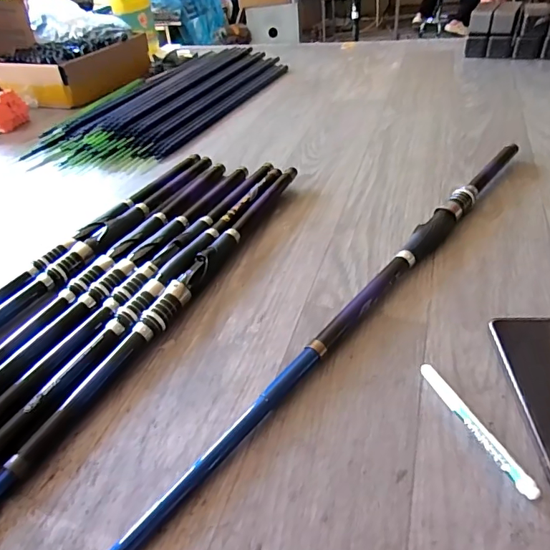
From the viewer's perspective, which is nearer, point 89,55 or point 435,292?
point 435,292

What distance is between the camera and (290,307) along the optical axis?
486 mm

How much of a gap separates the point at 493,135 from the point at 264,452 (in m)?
0.677

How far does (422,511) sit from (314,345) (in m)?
0.154

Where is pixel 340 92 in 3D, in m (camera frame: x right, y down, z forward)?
(0.148, -0.414, 1.015)

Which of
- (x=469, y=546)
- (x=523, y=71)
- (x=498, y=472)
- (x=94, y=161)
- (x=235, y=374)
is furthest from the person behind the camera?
(x=523, y=71)

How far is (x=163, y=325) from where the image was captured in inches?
18.23

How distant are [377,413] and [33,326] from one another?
36.6cm

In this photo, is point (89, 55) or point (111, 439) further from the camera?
point (89, 55)

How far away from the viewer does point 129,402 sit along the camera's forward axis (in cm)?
41.0

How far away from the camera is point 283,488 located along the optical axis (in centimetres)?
33.9

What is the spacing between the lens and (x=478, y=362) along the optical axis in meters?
0.418

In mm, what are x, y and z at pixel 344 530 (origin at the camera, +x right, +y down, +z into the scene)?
(47, 174, 315)

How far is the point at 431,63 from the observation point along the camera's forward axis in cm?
112.2

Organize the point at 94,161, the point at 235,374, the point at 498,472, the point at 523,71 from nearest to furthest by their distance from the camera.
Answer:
1. the point at 498,472
2. the point at 235,374
3. the point at 94,161
4. the point at 523,71

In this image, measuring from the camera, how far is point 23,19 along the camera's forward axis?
1254mm

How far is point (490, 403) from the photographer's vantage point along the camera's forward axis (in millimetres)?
385

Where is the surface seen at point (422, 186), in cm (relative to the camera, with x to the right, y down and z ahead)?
(21.6, -13.1, 67.0)

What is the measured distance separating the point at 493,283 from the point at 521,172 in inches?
11.02

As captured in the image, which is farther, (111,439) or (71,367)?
(71,367)

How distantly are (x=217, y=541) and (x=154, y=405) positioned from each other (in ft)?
0.430

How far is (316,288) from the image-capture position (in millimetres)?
506

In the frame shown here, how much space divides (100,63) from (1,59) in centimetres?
25.8
